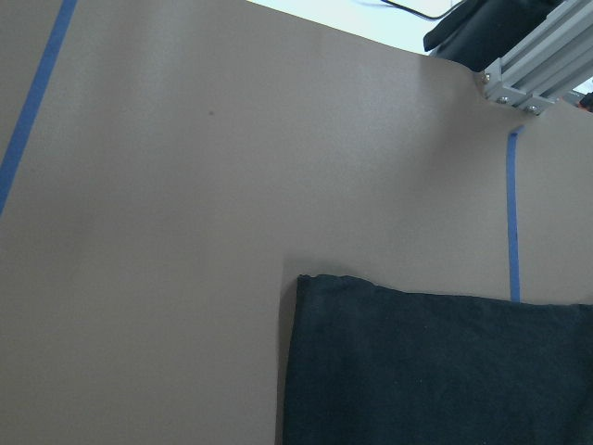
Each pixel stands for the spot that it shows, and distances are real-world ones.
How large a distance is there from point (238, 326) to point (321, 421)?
0.084 metres

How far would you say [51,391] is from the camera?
0.845 ft

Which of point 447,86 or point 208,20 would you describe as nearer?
point 208,20

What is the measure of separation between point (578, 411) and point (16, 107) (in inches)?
19.00

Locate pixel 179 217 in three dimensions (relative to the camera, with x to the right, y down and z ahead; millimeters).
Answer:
(-84, -5, 308)

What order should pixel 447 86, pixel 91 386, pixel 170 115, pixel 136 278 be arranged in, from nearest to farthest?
pixel 91 386 → pixel 136 278 → pixel 170 115 → pixel 447 86

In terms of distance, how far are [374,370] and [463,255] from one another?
13.1cm

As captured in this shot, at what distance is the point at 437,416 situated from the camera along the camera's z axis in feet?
1.009

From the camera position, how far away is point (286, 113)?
356mm

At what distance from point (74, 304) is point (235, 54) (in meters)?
0.229

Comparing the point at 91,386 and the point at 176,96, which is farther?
the point at 176,96

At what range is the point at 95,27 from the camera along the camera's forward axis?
330mm

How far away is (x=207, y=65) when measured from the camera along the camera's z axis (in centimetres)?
34.8

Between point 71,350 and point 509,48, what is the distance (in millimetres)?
440

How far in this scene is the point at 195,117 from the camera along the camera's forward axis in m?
0.333

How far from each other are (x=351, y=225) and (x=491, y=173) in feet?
0.505

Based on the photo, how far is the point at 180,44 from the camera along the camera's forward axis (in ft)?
1.137

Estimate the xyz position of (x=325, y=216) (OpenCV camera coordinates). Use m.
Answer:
(0.023, -0.007, 0.341)

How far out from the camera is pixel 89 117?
0.310 m

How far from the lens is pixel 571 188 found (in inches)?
16.60

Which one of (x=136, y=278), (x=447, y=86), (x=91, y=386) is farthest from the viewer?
(x=447, y=86)

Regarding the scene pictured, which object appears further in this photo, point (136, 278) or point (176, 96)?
point (176, 96)

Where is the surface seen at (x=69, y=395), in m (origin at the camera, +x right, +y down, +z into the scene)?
(-0.137, 0.103, 0.260)
